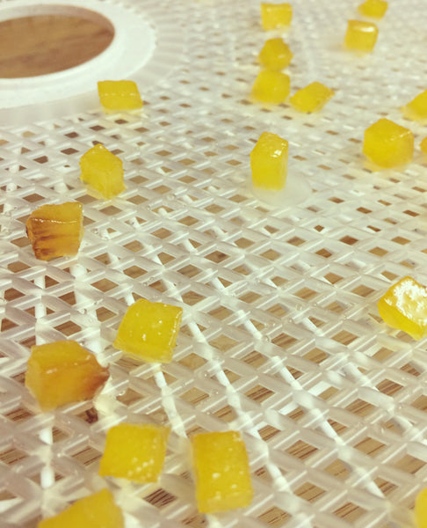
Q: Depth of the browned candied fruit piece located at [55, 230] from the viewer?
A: Approximately 193 mm.
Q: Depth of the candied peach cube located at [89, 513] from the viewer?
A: Approximately 141 mm.
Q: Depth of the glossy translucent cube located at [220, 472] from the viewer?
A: Approximately 148 mm.
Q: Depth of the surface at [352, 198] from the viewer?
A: Approximately 217 mm.
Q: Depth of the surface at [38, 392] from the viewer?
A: Approximately 161 mm.
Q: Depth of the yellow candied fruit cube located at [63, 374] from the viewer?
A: Approximately 159 mm.
